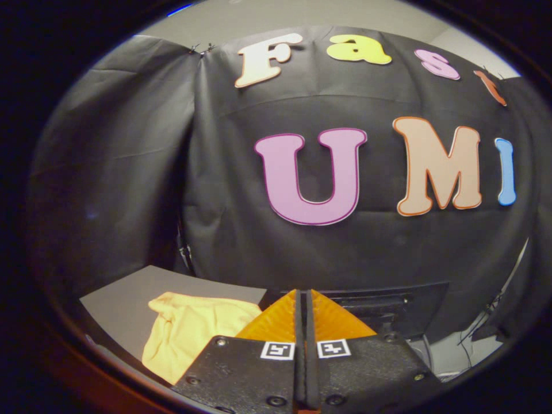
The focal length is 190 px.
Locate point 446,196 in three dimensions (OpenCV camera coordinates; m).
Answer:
(0.442, -0.038, 0.345)

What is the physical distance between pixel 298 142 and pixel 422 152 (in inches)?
12.84

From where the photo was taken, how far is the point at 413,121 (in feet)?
1.098

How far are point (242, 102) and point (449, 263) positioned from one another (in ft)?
2.875

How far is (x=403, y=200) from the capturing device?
394 mm

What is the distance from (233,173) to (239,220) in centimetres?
16.8

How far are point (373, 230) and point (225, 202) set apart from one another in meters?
0.452

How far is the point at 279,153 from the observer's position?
1.621ft

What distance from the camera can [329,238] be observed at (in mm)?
494

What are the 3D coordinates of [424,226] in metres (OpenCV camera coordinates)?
(0.393, 0.057, 0.390)

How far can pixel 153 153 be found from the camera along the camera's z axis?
485 millimetres

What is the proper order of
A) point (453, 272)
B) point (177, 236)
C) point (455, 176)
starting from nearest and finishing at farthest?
1. point (455, 176)
2. point (453, 272)
3. point (177, 236)

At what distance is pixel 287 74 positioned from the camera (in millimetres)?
439

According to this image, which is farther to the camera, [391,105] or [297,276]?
[297,276]

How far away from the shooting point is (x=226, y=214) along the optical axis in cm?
60.3

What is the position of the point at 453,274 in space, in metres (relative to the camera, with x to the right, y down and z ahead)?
(0.567, 0.254, 0.368)

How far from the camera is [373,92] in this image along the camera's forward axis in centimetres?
36.7

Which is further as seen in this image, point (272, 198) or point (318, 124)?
point (272, 198)

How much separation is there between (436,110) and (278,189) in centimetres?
53.9

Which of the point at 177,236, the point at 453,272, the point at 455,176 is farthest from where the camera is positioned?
the point at 177,236

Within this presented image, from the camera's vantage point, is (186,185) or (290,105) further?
(186,185)

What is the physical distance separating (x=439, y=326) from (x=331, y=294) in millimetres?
713

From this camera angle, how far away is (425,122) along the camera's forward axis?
32.2 cm
